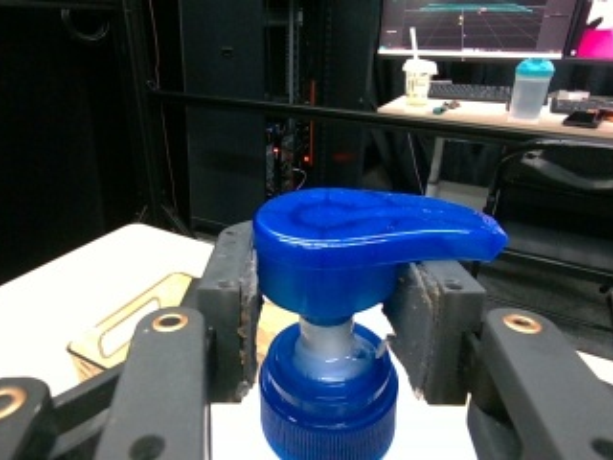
* **pixel 205,79 depth:** 1.66 m
* **depth to the blue pump seen at 361,238:** 0.08 m
* **pixel 309,161 vs pixel 596,420 nearer camera:** pixel 596,420
* **measured depth of pixel 148,142:** 1.50 m
* **pixel 422,171 depth value:** 2.06 m
* **pixel 22,288 camera range:** 0.59 m
